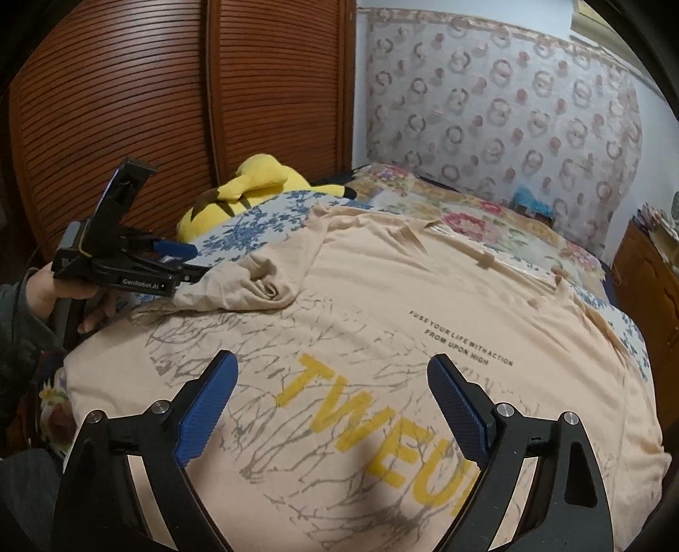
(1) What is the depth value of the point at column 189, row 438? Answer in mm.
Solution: 62 mm
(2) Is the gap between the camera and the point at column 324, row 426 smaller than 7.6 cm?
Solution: no
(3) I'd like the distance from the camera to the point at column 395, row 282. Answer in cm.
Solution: 25.8 cm
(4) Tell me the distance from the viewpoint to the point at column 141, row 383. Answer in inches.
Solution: 6.4 in
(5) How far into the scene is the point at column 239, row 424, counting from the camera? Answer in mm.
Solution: 147 mm
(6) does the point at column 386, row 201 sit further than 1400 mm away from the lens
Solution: no
